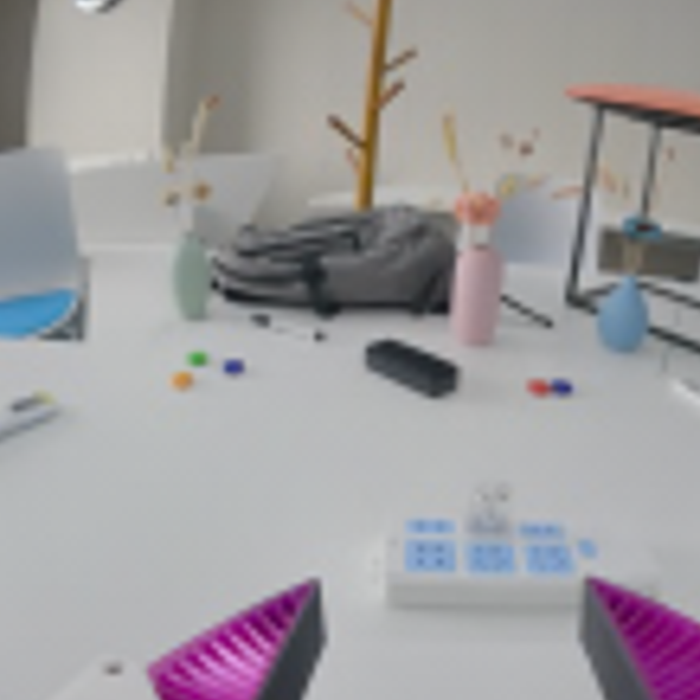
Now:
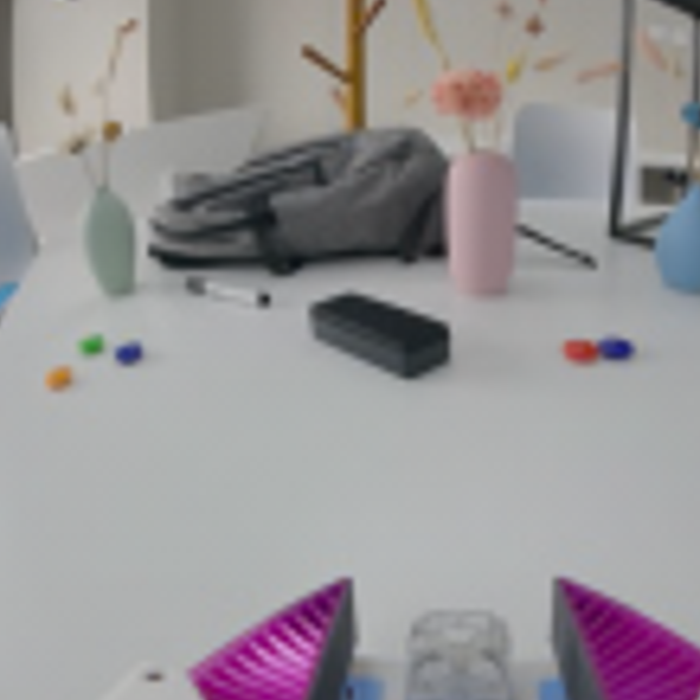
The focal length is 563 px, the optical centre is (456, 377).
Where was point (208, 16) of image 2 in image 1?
[223, 48]
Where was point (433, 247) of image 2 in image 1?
[438, 305]
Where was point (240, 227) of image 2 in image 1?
[296, 278]
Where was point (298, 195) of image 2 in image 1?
[341, 258]
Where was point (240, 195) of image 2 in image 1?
[298, 253]
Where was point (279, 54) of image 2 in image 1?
[286, 93]
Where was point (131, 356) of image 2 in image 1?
[238, 368]
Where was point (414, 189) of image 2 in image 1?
[427, 262]
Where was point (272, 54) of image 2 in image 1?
[280, 93]
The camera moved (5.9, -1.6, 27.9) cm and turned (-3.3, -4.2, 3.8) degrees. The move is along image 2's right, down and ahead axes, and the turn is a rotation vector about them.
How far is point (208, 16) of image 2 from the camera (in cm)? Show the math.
Same point in image 1: (223, 48)
Lens distortion: too large to triangulate
Depth by eye ≈ 233.4 cm
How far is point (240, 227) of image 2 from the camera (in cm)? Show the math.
Same point in image 1: (296, 278)
Lens distortion: too large to triangulate
Depth by eye ≈ 67.5 cm
